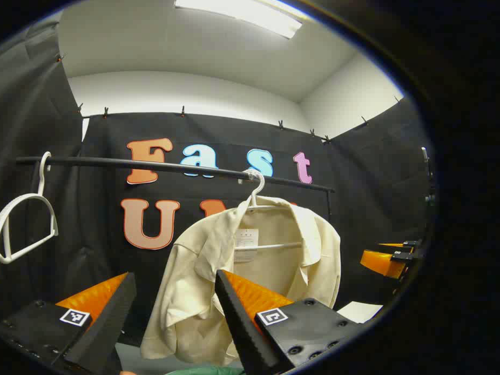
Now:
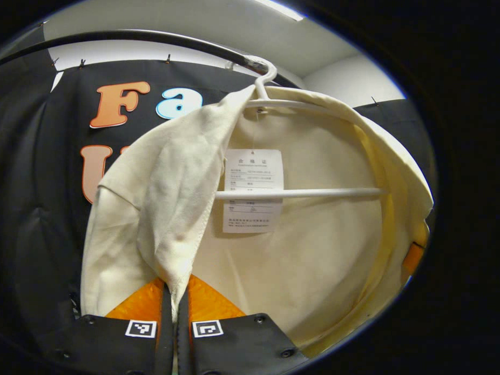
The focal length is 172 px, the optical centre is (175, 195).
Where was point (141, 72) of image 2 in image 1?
[161, 126]
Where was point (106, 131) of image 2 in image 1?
[141, 186]
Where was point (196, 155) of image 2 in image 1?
[226, 237]
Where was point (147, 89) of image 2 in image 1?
[170, 146]
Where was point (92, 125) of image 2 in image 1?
[128, 181]
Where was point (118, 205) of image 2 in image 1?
[188, 252]
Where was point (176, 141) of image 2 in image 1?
[217, 230]
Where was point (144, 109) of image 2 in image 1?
[170, 167]
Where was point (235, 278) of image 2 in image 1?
hidden
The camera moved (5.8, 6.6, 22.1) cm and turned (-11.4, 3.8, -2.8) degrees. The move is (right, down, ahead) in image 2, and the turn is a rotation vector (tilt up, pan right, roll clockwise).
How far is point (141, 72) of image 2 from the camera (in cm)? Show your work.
In image 1: (161, 126)
Lens distortion: too large to triangulate
Depth ≈ 69.4 cm
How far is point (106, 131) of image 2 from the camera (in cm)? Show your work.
In image 1: (141, 186)
Lens distortion: too large to triangulate
Depth ≈ 65.3 cm
